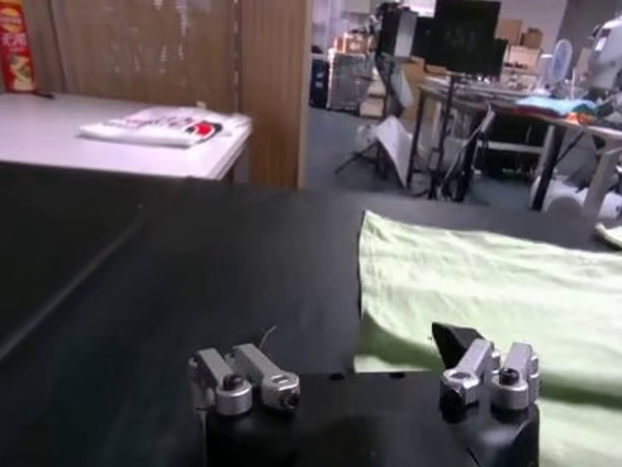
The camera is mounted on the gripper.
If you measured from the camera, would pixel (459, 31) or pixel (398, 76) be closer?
pixel (459, 31)
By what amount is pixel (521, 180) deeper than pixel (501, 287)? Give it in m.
3.27
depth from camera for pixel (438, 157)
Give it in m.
2.27
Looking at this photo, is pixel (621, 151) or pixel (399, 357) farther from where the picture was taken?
pixel (621, 151)
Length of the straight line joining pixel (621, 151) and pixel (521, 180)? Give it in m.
2.22
